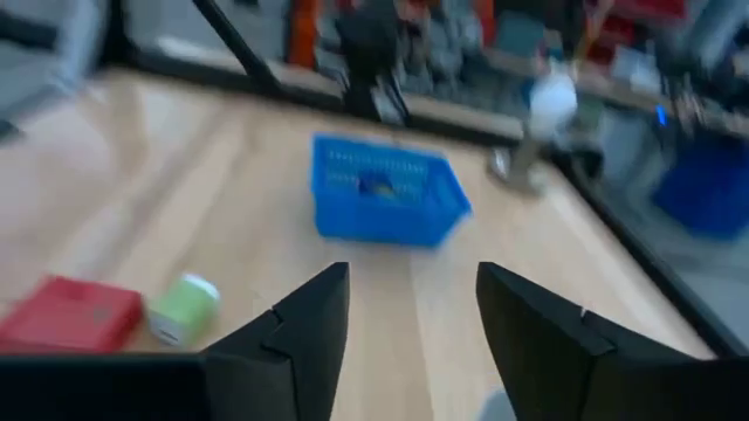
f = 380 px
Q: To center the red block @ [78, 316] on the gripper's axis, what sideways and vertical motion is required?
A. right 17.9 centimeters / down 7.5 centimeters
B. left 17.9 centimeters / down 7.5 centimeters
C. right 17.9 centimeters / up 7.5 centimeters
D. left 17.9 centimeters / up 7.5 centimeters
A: B
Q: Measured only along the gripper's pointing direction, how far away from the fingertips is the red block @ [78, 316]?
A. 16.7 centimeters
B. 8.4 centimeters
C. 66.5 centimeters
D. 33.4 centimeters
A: B
